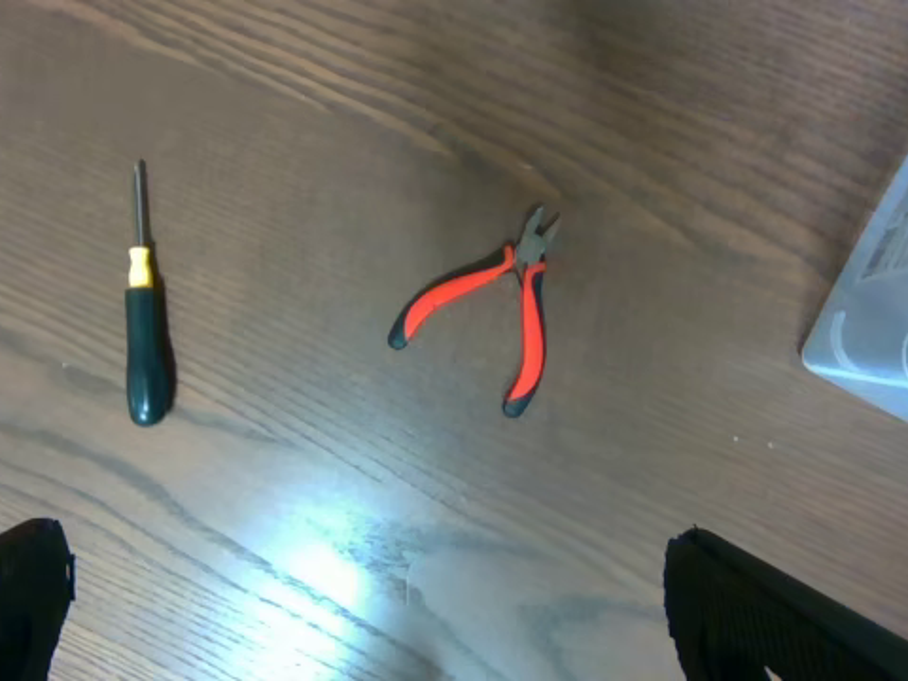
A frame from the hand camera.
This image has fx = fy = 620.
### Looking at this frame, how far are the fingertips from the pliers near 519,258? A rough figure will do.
I estimate 26 centimeters.

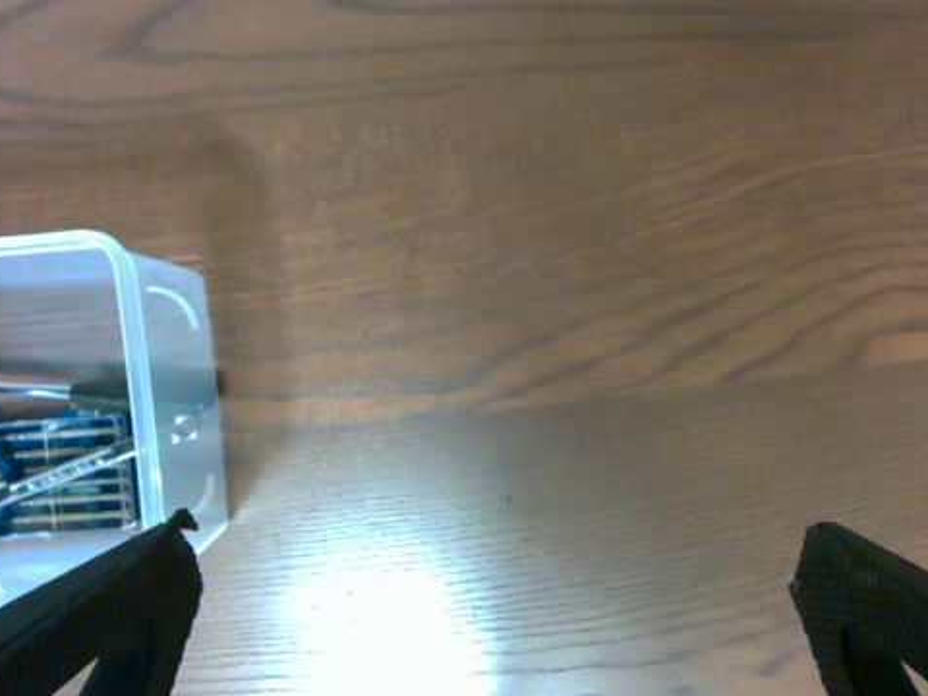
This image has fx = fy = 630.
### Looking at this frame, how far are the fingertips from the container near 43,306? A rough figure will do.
I estimate 41 centimeters.

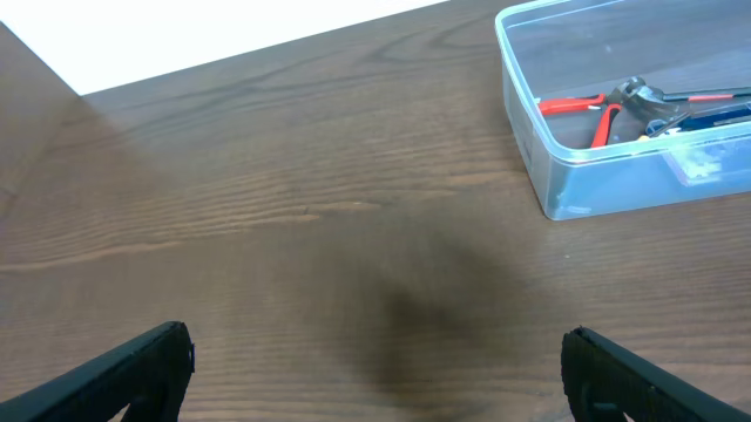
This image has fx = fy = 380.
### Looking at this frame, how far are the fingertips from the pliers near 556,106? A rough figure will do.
I estimate 35 centimeters.

